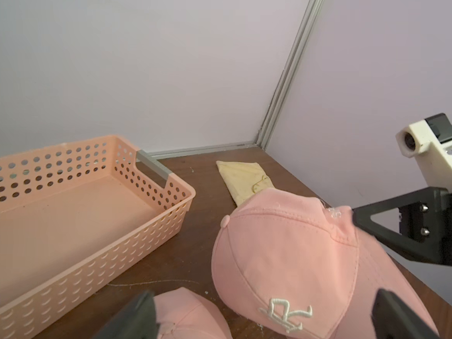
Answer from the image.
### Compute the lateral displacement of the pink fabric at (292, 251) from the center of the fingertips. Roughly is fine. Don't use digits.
right by twenty-seven millimetres

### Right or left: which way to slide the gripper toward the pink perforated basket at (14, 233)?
left

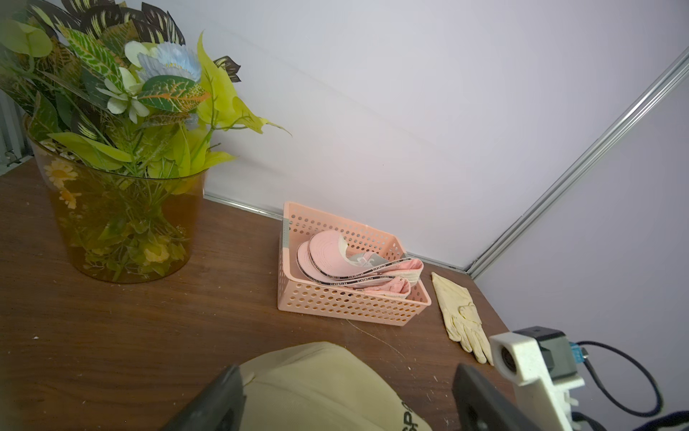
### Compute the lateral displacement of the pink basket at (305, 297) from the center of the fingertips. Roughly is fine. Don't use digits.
left by sixty-three millimetres

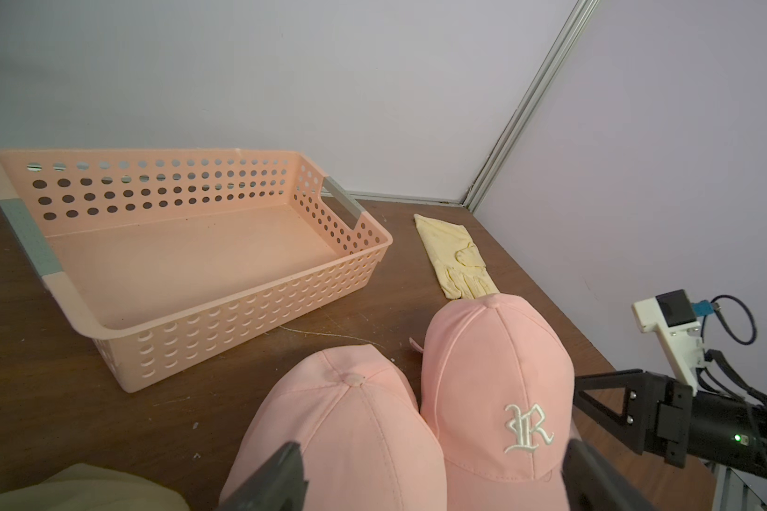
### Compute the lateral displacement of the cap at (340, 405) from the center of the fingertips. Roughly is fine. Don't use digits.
left by fifty-seven millimetres

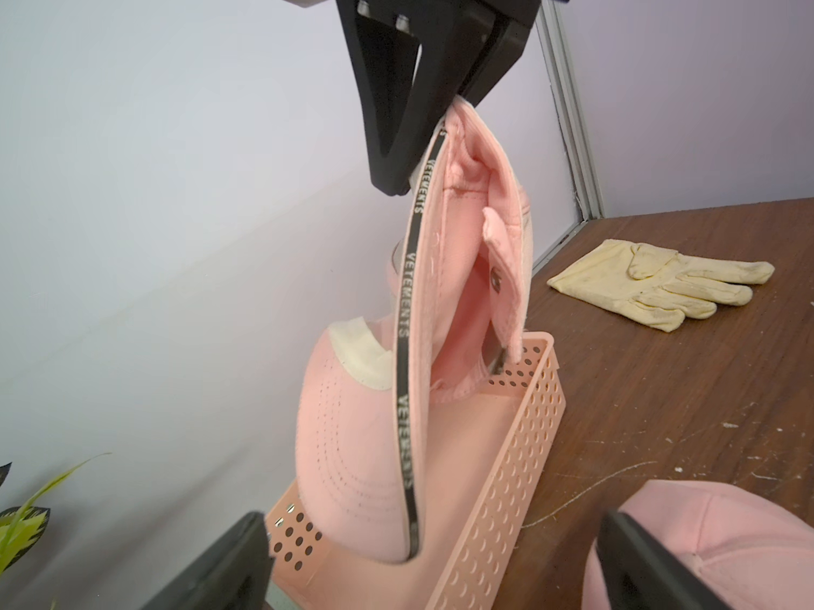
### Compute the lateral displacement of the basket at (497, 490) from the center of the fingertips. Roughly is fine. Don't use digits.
right by fifty-two millimetres

